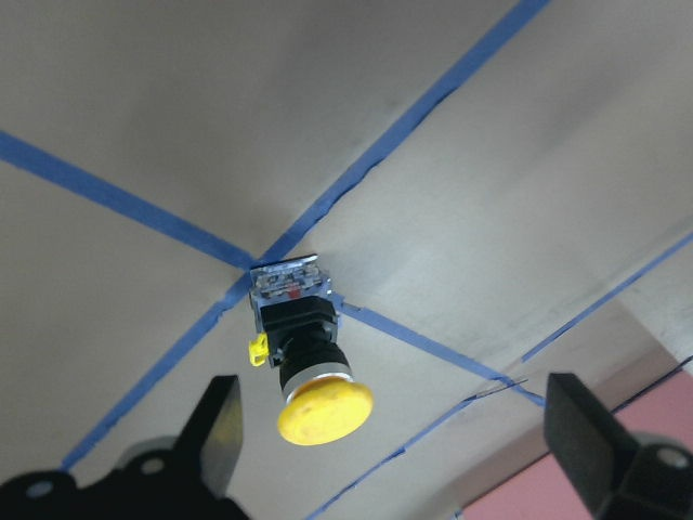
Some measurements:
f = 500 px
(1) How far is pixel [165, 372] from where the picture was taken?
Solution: 9.7 inches
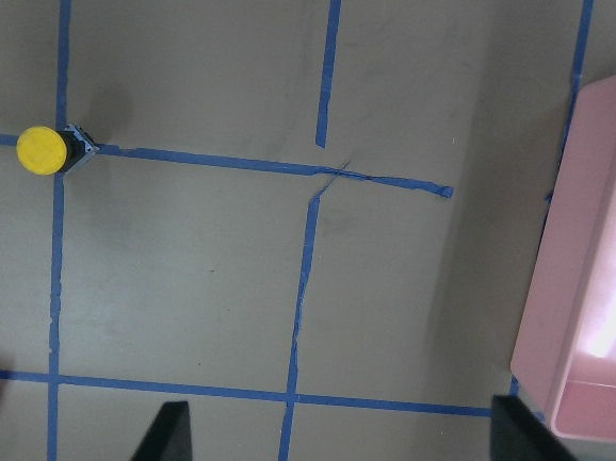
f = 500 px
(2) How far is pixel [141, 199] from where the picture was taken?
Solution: 18.9 inches
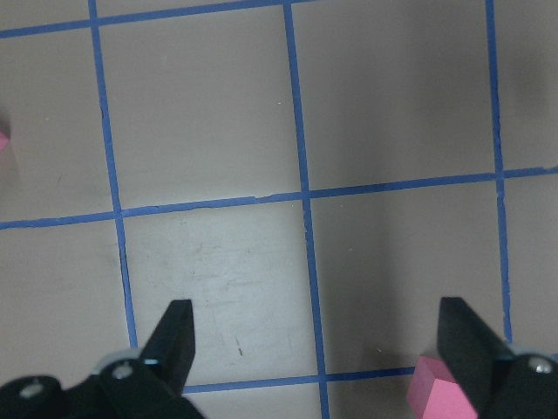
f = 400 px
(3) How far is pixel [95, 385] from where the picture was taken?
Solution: 3.8 inches
